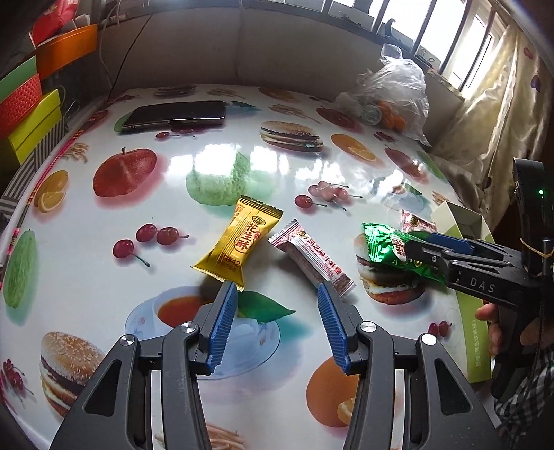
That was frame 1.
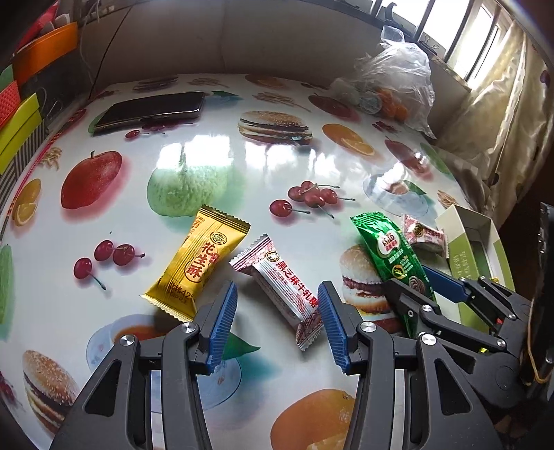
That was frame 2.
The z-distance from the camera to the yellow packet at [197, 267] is 11.8 centimetres.
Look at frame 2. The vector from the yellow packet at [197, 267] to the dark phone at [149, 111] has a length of 23.8 centimetres.
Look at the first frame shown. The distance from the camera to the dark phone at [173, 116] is 25.0 centimetres.
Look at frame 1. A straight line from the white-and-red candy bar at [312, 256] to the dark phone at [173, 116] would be 27.2 centimetres long.
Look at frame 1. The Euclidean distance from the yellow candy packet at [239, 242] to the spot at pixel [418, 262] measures 17.4 centimetres.
